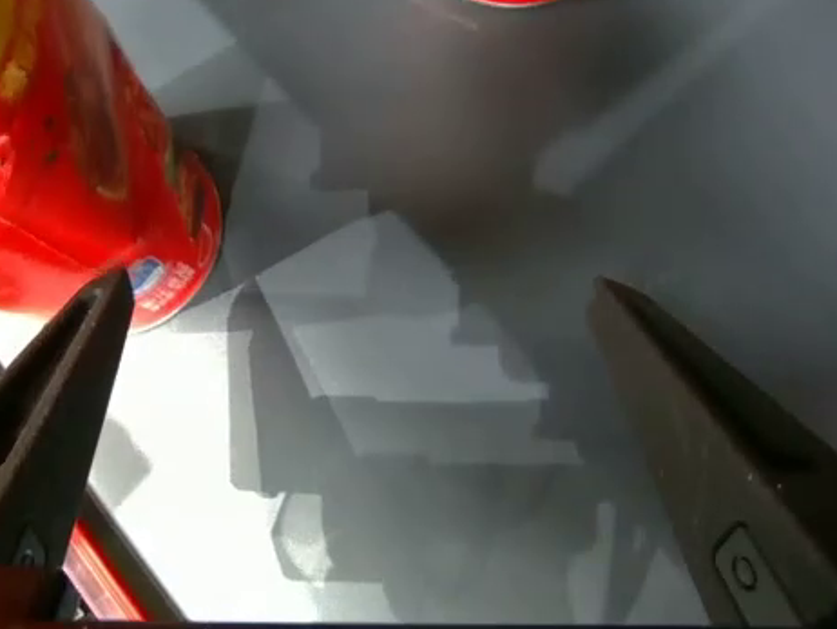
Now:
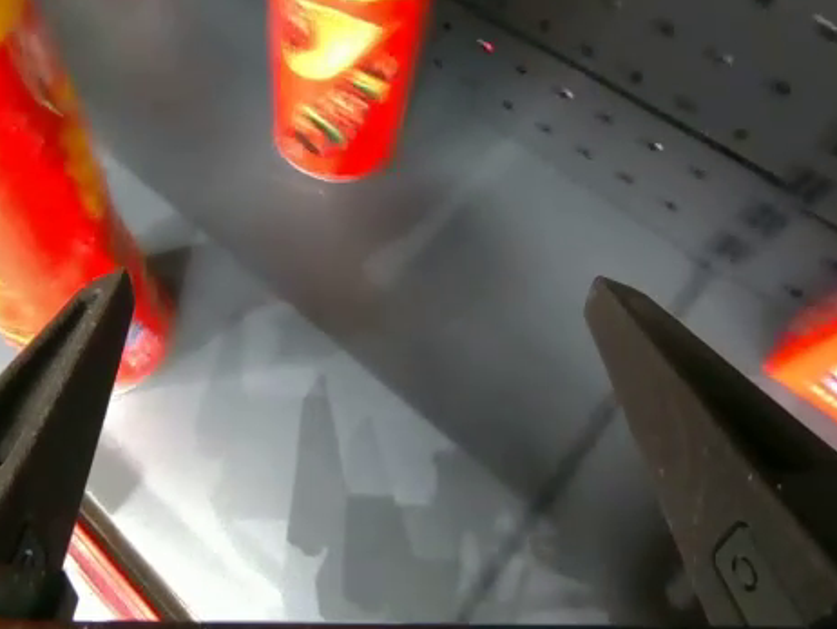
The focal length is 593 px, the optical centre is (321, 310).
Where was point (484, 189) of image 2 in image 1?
[751, 41]
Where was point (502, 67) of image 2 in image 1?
out of view
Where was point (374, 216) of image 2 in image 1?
[553, 76]
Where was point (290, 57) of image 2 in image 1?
out of view
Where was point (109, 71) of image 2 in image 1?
out of view
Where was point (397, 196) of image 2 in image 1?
[597, 43]
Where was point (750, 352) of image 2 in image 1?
out of view
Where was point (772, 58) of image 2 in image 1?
out of view
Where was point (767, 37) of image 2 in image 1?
out of view
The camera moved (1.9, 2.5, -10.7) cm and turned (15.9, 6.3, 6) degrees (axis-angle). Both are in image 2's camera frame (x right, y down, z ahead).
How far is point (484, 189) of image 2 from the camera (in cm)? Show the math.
Same point in image 1: (751, 41)
Lens distortion: small
Without the rotation = (751, 41) rotated by (-15.9, -6.3, -6) degrees = (611, 199)
Shift in x = 611 - 484 = 127 px
Pixels from centre = 611 - 321 = 290 px
Depth = (focal length * move right - pixels from centre * move ahead) / shift = (593 * 1.9 - 290 * (-10.7)) / 127 = (1126.7 - (-3103)) / 127 = 4229.7 / 127 = 33.3 cm
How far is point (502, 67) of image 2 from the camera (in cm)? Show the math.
Same point in image 1: out of view, so can't triangulate
Estimated depth: about 32.3 cm
